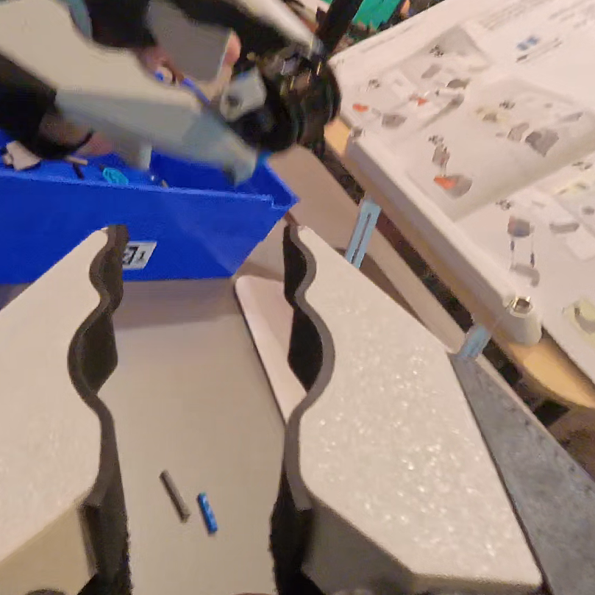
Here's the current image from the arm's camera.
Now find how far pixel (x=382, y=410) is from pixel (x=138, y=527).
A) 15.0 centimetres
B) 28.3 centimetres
B)
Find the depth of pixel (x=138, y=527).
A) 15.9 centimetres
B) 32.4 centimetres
B)
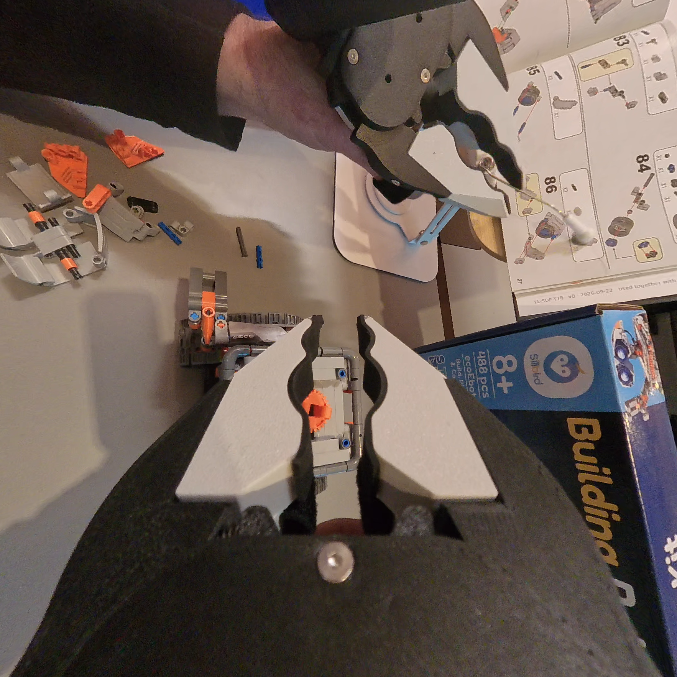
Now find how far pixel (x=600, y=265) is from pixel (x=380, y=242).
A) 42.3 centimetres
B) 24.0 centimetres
B)
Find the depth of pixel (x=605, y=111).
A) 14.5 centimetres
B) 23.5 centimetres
B)
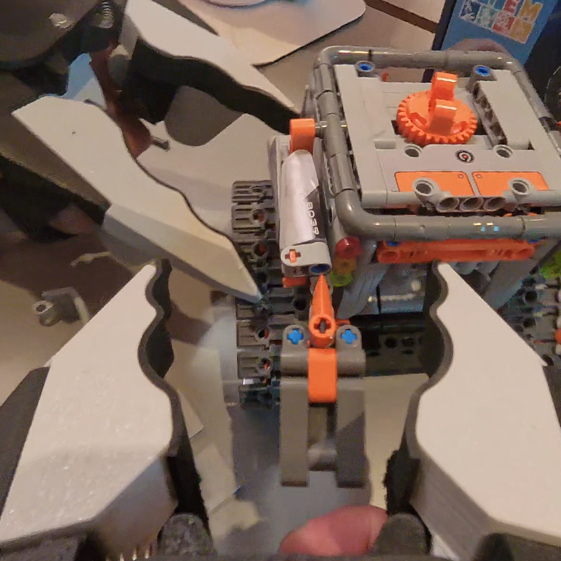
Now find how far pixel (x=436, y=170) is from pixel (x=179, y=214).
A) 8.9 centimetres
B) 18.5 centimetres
A)
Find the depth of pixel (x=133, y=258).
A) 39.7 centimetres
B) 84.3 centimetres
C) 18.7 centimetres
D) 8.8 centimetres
C)
